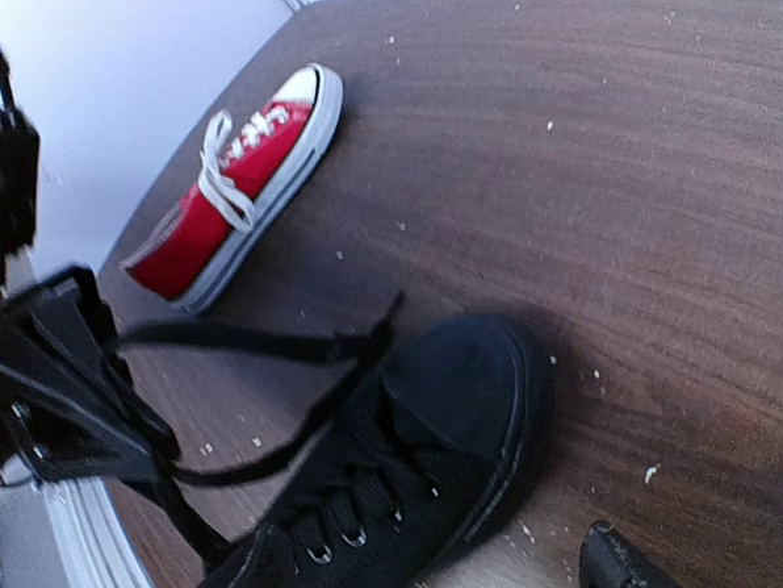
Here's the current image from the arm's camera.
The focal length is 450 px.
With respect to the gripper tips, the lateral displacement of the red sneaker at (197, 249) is 180 millimeters left.
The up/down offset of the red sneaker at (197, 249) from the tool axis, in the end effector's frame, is 6 millimeters up.
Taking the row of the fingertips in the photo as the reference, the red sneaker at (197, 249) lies above it.
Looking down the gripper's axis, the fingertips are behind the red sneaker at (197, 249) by 241 millimeters.
